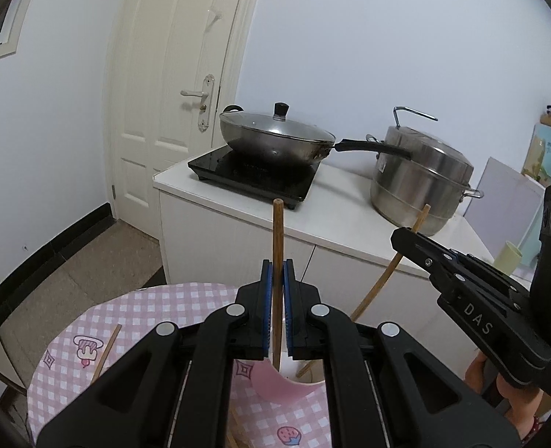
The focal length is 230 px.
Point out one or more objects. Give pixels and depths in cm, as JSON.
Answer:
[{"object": "loose chopstick", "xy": [107, 350], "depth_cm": 20.8}, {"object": "pink cup", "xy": [272, 383], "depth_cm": 18.0}, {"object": "pink checked tablecloth", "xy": [159, 314], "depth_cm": 28.9}]

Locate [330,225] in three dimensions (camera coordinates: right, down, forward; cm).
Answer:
(11.6, 0.3, 46.7)

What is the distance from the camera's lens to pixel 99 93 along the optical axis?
35.51 inches

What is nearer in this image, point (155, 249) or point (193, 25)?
point (193, 25)

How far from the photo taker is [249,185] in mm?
466

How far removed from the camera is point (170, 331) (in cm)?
6.6

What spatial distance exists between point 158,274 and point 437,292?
128.9 centimetres

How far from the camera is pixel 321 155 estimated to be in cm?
52.1

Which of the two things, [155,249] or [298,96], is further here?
[155,249]

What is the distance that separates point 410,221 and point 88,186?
174.8cm

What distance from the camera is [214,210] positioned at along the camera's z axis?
463mm

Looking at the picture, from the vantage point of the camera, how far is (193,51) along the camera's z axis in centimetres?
72.3

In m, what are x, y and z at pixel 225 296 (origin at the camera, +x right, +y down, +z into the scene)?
(-0.081, 0.117, 0.349)

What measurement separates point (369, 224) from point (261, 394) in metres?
0.43

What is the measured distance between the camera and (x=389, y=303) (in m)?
0.45

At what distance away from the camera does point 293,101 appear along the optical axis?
0.75 metres

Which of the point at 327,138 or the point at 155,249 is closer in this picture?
the point at 327,138

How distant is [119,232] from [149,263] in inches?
16.00
